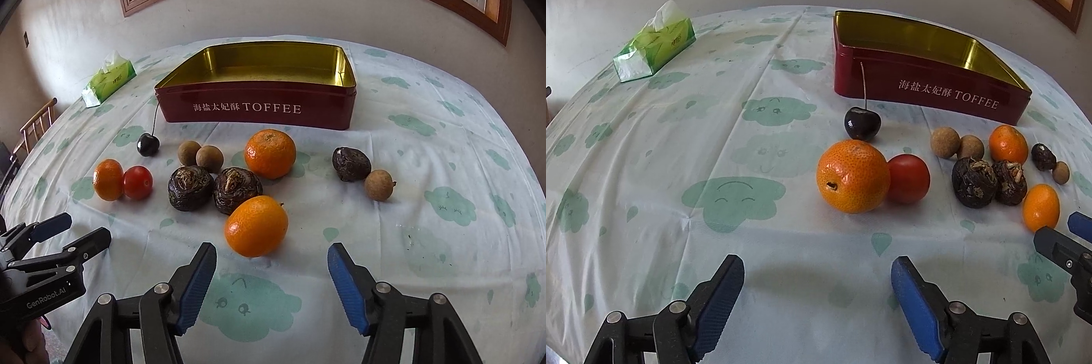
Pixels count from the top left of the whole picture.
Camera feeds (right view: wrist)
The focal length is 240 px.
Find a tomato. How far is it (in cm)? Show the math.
Location: (908, 178)
Edge pixels: (908, 205), (909, 154)
Span in the image = sqrt((909 - 908)**2 + (205 - 154)**2) = 51 px
Real span ~ 3.1 cm
Depth = focal length * real span / span in the image = 240 * 3.1 / 51 = 14.6 cm
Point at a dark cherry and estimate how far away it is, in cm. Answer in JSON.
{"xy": [862, 122], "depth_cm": 16.6}
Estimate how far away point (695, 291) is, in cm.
8.0
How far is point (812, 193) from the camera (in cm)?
15.2
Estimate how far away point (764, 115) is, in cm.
19.9
